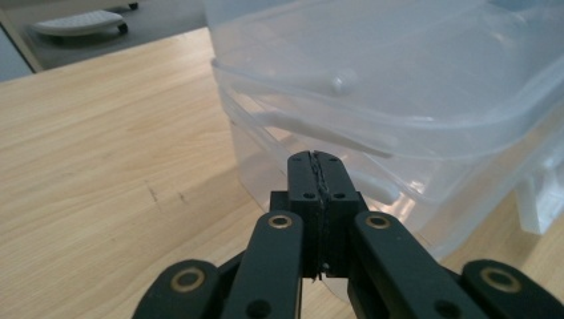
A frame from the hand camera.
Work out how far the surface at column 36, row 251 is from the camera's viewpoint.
Its depth is about 0.227 m.

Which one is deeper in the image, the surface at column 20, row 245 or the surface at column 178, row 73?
The surface at column 178, row 73 sits farther back.

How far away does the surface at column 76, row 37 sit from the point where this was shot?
I'd estimate 1.631 m.

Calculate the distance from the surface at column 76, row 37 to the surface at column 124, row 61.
1.639 m

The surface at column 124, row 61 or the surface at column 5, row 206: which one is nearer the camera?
The nearer one is the surface at column 5, row 206.

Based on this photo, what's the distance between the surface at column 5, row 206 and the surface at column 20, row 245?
About 0.048 m, straight-line.

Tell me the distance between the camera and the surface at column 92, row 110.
The surface at column 92, row 110 sits about 0.340 m away.

